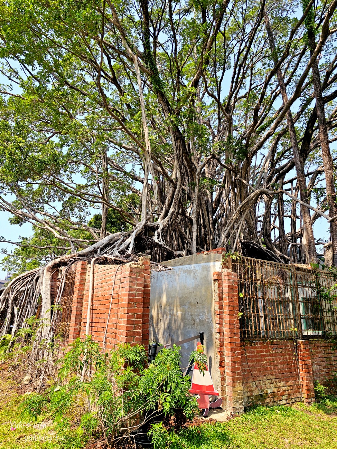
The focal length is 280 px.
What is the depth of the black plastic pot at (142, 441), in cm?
266.4
